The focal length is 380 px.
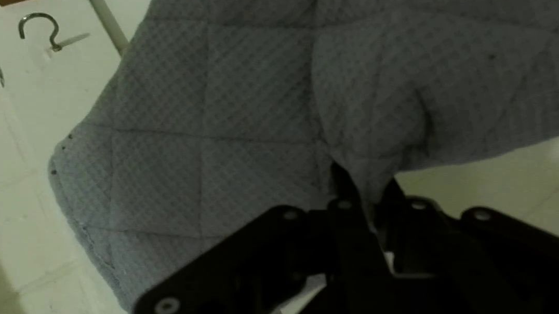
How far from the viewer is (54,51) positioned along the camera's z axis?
330 mm

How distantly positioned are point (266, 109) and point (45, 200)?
0.753 ft

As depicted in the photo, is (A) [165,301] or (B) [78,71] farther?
(B) [78,71]

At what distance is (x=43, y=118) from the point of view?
311 mm

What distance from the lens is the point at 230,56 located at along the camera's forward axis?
151 millimetres

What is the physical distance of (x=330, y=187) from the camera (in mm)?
156

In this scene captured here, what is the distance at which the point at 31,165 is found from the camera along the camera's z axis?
1.002 feet

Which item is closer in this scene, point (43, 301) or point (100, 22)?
point (43, 301)

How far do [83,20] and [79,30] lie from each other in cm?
1.2

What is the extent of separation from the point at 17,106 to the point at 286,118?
0.881 ft

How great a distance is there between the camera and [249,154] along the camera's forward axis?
0.16m

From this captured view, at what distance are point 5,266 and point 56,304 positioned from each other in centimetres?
4.7

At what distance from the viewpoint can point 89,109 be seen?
1.035 ft

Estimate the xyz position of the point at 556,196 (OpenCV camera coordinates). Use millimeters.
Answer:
(288, 41, 391)

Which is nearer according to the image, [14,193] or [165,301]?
[165,301]

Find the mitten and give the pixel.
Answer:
(202,106)

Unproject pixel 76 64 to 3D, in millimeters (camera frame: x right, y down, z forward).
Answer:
(-173, -80, 328)

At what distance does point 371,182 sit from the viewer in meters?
0.14
